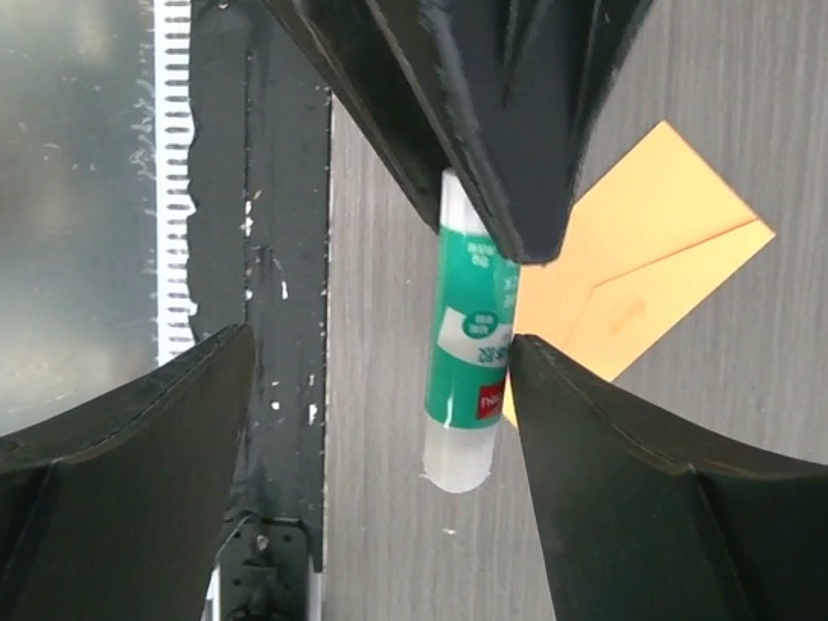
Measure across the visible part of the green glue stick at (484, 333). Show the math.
True span ≈ 1.8 cm
Opposite edges: (433, 330), (512, 336)
Apparent span = sqrt((512 - 433)^2 + (336 - 330)^2) = 79 px
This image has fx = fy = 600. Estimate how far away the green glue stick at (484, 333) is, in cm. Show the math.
Distance = focal length * true span / apparent span = 600 * 1.8 / 79 = 13.7 cm
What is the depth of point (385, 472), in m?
0.447
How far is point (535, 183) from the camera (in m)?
0.114
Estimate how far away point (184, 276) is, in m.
0.438
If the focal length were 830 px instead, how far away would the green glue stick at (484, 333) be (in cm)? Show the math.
Distance = focal length * true span / apparent span = 830 * 1.8 / 79 = 18.9 cm
